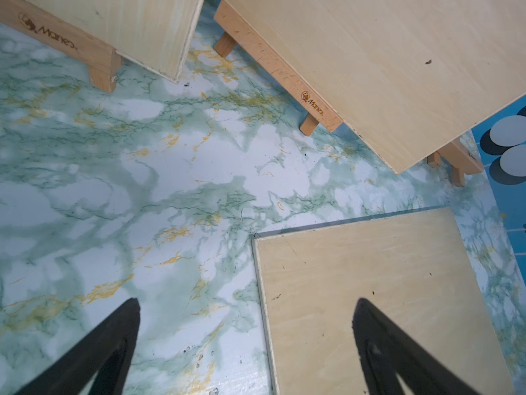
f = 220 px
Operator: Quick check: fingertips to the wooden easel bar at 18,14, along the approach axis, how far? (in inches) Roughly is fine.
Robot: 6 in
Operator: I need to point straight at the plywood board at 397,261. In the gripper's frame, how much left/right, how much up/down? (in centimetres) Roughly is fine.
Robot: Right by 23 cm, down by 16 cm
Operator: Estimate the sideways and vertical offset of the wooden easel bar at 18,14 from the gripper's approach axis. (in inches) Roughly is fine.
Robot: Left by 7 in, up by 5 in
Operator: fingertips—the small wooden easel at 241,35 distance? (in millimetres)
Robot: 278 mm
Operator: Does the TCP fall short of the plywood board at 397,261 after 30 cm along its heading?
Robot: No
